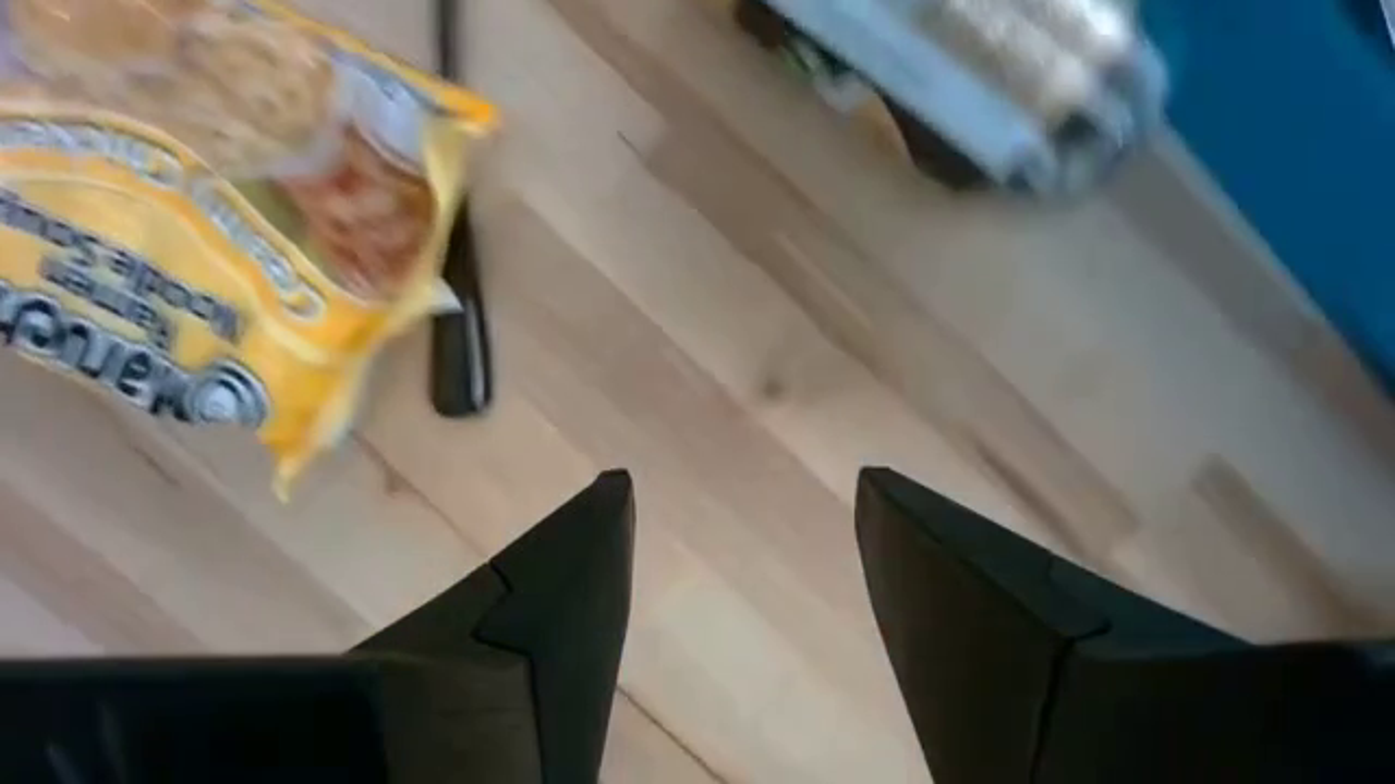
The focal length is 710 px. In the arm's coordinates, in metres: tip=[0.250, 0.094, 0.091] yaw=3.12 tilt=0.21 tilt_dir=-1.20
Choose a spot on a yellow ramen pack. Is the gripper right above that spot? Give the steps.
Yellow ramen pack: at (234, 153)
Where the gripper would land: (756, 392)
Gap right in the image ≈ -0.123 m
Gap up in the image ≈ 0.063 m
Image right, in the arm's axes = (cos(yaw), sin(yaw)) = (cos(3.12), sin(3.12)) = (-1.000, 0.022)
Image up, in the arm's axes = (-sin(yaw), cos(yaw)) = (-0.022, -1.000)
Move = gap right × image right + gap up × image up = -0.123 × (-1.000, 0.022) + 0.063 × (-0.022, -1.000) = (0.122, -0.066) m
New position = tip + move = (0.250, 0.094) + (0.122, -0.066) = (0.372, 0.028) m
Distance to move = √(0.122² + (-0.066)²) = 0.139 m
Lined up (within 0.02 m)? 0.139 ≥ 0.02, so no
